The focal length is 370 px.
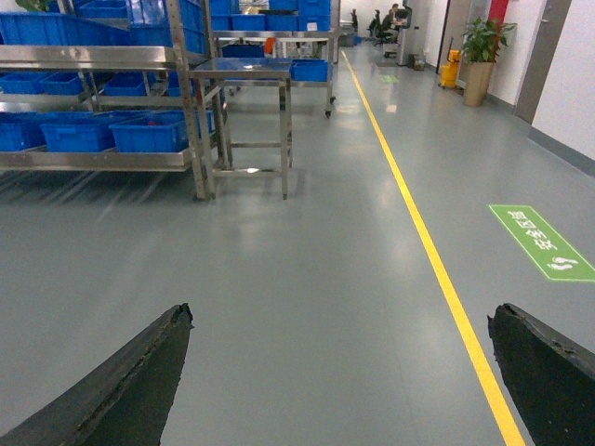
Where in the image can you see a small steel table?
(244, 68)

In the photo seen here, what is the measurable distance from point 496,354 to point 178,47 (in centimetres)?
219.6

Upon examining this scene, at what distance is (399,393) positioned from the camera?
1.21 meters

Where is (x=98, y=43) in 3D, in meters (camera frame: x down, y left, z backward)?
(-1.070, 1.174, -2.119)

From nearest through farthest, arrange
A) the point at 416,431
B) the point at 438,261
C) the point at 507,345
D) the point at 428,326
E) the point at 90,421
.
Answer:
the point at 90,421, the point at 507,345, the point at 416,431, the point at 428,326, the point at 438,261

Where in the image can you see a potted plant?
(480, 56)

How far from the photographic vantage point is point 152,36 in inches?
88.12

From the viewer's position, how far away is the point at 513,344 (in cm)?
9.0

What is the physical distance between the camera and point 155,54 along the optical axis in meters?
1.83

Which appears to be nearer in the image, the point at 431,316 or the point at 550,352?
the point at 550,352

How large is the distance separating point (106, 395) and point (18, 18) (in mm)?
2449

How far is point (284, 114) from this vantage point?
2.16m

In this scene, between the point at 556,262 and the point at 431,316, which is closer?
the point at 431,316

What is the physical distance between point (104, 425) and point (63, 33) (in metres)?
2.37

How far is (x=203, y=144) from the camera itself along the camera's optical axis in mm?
2305

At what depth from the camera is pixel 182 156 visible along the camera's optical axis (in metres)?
2.12

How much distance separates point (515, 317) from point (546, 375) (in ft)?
0.05

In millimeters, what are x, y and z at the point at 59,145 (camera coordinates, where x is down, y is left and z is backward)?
(-491, 1408, -2136)

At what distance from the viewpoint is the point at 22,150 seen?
2.18 m

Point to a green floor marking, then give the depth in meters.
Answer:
[544, 243], 1.990 meters
